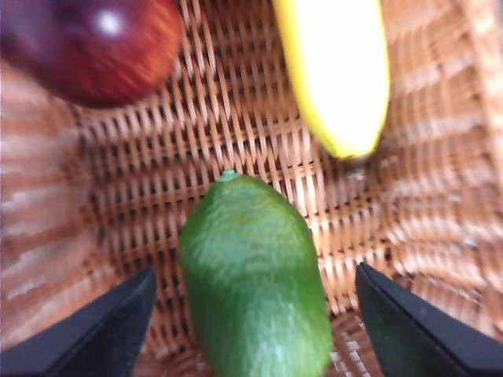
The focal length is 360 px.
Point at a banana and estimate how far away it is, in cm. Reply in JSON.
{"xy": [334, 71], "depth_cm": 13.5}
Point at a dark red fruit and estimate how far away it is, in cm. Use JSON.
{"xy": [87, 47], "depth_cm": 11.2}
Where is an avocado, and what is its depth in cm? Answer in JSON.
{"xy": [255, 283], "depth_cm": 11.8}
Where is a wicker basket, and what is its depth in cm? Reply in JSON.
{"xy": [236, 118], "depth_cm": 17.3}
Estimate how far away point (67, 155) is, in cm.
16.1
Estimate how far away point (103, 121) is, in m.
0.168
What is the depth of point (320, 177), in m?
0.176
